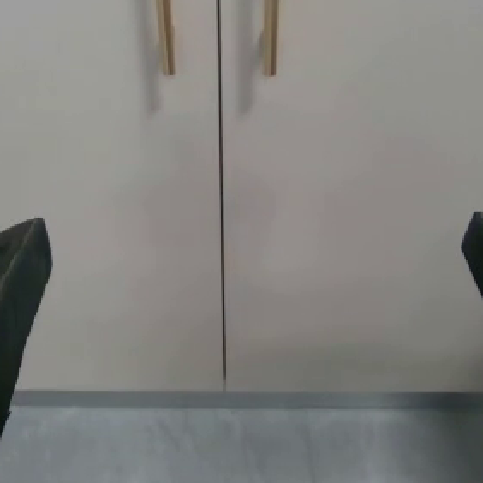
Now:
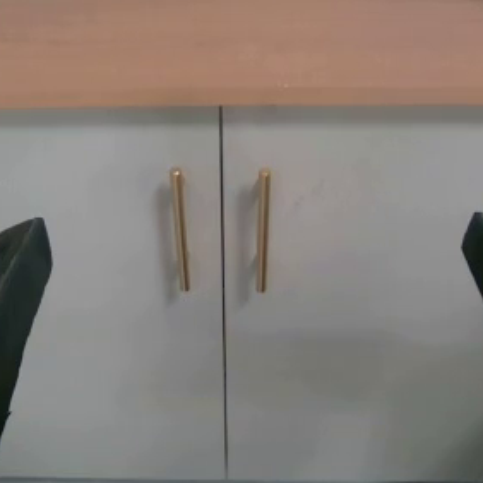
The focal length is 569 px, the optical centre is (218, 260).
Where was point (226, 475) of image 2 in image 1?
[224, 385]
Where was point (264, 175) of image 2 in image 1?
out of view
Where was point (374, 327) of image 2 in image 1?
[413, 151]
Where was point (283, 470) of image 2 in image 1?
[293, 376]
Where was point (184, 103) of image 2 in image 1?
out of view
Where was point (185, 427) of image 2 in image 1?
[175, 312]
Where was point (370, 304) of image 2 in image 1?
[411, 110]
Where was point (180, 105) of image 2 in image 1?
out of view
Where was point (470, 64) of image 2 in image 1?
out of view
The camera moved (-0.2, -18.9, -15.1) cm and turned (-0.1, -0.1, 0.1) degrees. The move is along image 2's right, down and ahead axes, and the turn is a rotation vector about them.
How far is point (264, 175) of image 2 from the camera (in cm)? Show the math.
Match in image 1: out of view, so can't triangulate
Depth ~ 51.7 cm
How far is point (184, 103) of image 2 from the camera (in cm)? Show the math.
Match in image 1: out of view, so can't triangulate
Depth ~ 48.6 cm
